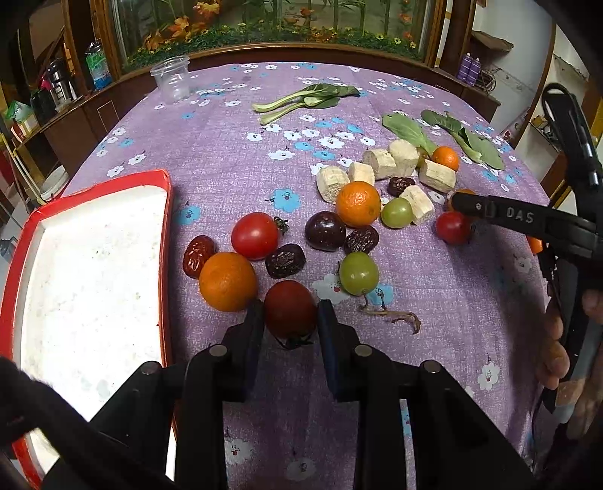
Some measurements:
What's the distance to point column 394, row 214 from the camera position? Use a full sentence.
Point column 394, row 214 is at a depth of 6.6 inches.
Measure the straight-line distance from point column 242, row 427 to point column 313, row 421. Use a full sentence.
Taking depth into account, point column 242, row 427 and point column 313, row 421 are 1.6 inches apart.
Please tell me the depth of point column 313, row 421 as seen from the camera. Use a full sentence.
In camera coordinates, point column 313, row 421 has a depth of 4.1 inches.
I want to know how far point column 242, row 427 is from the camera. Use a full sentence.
From the viewpoint of this photo, point column 242, row 427 is 4.0 inches away.
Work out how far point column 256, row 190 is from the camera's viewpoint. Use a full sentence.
From the lens, point column 256, row 190 is about 7.9 inches away.
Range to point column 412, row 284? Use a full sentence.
Point column 412, row 284 has a depth from the camera of 6.0 inches.
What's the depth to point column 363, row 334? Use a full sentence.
The range from the camera to point column 363, row 334 is 5.3 inches.
